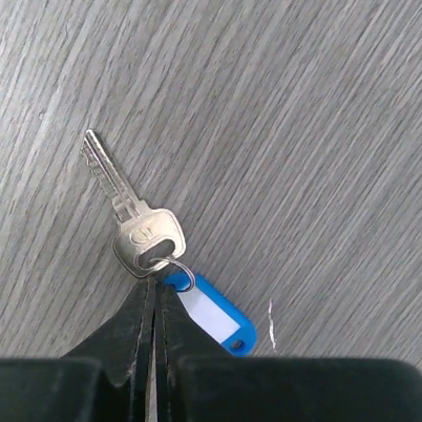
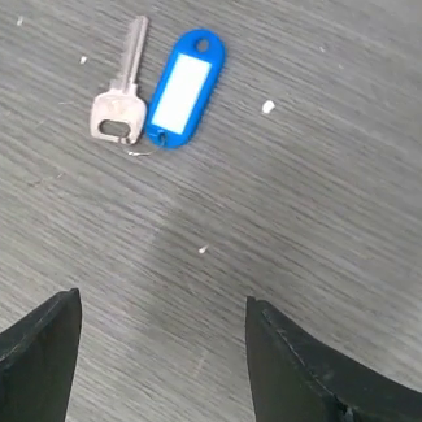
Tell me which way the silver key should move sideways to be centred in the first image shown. Right.
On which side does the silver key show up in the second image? Left.
